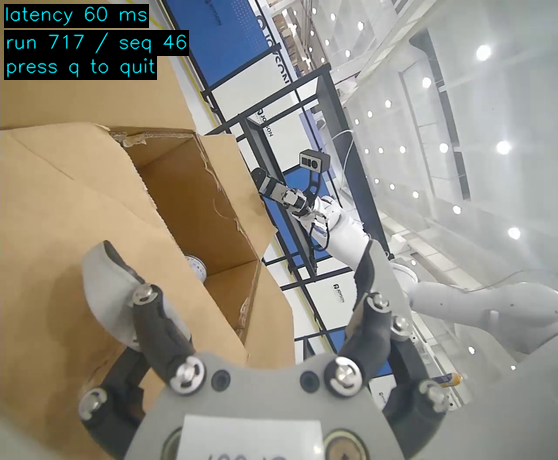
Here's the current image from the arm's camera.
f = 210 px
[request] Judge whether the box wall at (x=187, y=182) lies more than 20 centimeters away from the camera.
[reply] yep
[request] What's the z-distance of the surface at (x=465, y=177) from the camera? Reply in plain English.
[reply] Close to 384.1 centimeters.
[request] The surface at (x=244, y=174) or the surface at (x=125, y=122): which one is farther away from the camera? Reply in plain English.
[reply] the surface at (x=244, y=174)
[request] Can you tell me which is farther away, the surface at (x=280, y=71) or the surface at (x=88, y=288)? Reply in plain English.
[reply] I'd go with the surface at (x=280, y=71).
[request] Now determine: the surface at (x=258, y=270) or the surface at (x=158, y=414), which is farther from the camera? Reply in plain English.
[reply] The surface at (x=258, y=270) is further away.
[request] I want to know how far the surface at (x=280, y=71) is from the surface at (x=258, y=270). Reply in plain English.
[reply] Looks like 303.9 centimeters.
